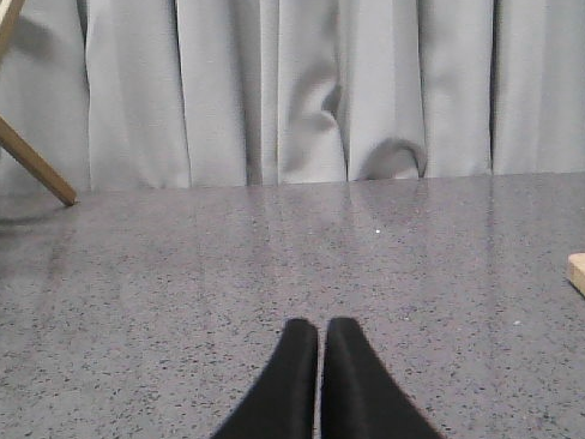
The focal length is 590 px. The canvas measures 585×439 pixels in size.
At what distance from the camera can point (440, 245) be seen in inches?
19.65

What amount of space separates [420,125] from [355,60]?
0.112 metres

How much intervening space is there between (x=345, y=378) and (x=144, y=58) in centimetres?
67.8

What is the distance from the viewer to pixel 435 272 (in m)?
0.442

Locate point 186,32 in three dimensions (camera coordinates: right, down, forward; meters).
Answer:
(-0.125, -0.220, 0.696)

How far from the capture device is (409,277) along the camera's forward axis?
43.5cm

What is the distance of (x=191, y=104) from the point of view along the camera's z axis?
0.721 meters

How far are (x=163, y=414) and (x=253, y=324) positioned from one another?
96mm

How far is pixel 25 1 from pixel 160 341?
0.518 m

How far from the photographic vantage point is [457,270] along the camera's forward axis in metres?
0.445

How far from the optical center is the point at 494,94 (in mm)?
704

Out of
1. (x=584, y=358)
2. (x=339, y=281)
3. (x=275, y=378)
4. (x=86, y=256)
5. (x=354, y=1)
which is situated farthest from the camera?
(x=354, y=1)

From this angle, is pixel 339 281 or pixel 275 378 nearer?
pixel 275 378

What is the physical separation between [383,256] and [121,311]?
205mm

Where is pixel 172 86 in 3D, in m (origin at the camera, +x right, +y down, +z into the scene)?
(-0.146, -0.161, 0.719)

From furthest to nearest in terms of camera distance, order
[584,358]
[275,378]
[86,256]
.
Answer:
1. [86,256]
2. [584,358]
3. [275,378]

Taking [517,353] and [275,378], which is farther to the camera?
[517,353]

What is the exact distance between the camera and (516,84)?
684 millimetres

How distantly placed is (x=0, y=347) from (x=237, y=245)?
8.21 inches

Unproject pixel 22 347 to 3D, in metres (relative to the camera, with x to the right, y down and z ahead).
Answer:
(-0.163, 0.077, 0.373)

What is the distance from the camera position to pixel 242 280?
0.453 metres

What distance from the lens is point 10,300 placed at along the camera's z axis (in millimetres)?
445

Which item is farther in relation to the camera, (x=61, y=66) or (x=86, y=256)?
(x=61, y=66)
